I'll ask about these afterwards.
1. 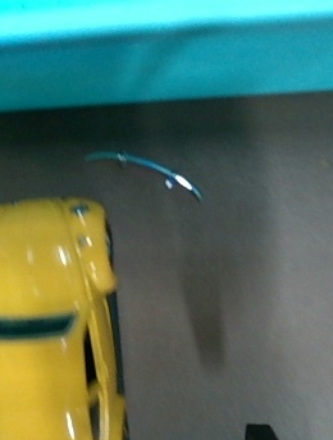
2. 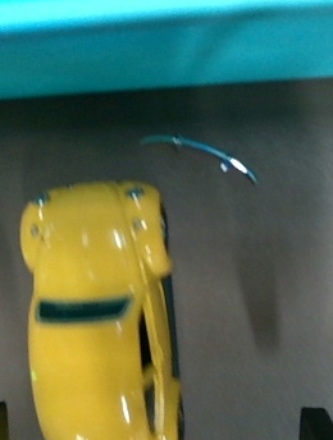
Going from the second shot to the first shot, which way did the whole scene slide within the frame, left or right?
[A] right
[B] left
[B] left
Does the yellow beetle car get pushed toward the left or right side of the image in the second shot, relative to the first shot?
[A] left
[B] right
[B] right
